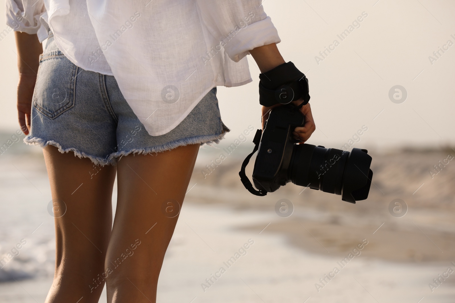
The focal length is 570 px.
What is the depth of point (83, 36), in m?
0.893
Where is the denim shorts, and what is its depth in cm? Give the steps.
Pixel: (104, 115)
Edges: (33, 98), (219, 140)
Apparent size = √((219 − 33)² + (140 − 98)²) = 191 px
True size ≈ 30.1 cm
Depth = focal length × true size ÷ apparent size = 570 × 30.1 ÷ 191 = 89.8 cm
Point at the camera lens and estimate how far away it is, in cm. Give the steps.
Pixel: (332, 170)
Edges: (291, 161), (370, 180)
Apparent size = √((370 − 291)² + (180 − 161)²) = 81 px
True size ≈ 14.5 cm
Depth = focal length × true size ÷ apparent size = 570 × 14.5 ÷ 81 = 102.0 cm
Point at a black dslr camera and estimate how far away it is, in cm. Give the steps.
Pixel: (303, 156)
Edges: (256, 131), (368, 191)
Apparent size = √((368 − 256)² + (191 − 131)²) = 127 px
True size ≈ 22.1 cm
Depth = focal length × true size ÷ apparent size = 570 × 22.1 ÷ 127 = 99.2 cm
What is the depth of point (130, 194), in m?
0.858
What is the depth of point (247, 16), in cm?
88.9
